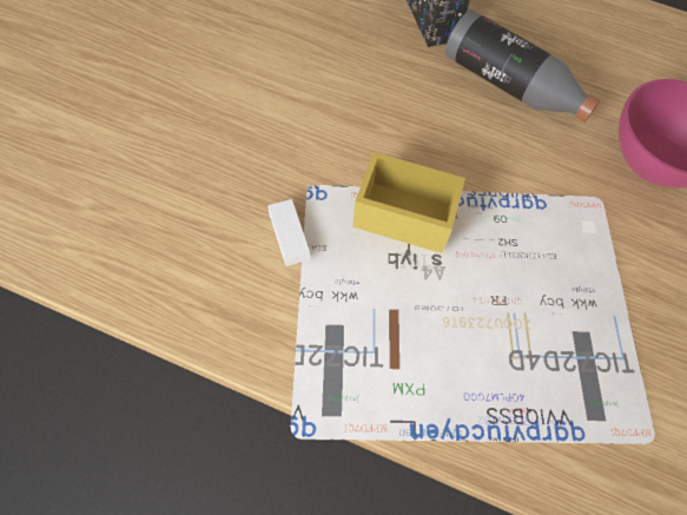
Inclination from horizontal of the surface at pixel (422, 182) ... 90°
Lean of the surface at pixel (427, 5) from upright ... 0°
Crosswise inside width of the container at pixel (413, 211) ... 4.9 cm
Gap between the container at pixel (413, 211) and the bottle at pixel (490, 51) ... 15.8 cm
